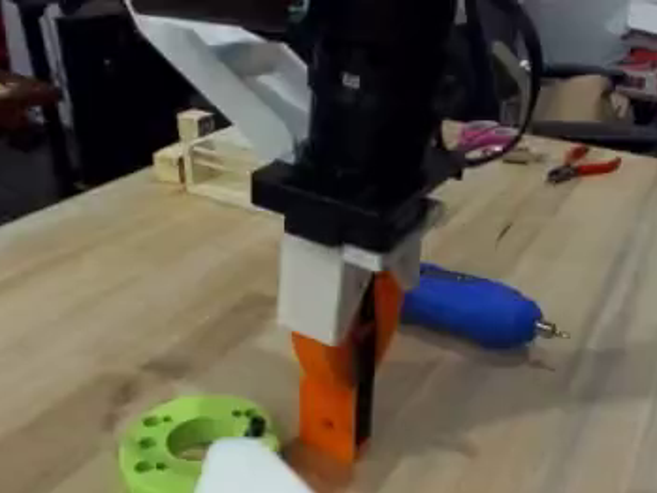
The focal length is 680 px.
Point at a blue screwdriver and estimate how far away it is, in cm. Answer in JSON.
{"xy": [462, 303], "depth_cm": 49.9}
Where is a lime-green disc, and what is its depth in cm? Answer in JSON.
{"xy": [174, 431], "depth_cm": 39.4}
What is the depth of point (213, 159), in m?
0.733
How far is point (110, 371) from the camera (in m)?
0.470
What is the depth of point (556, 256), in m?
0.650
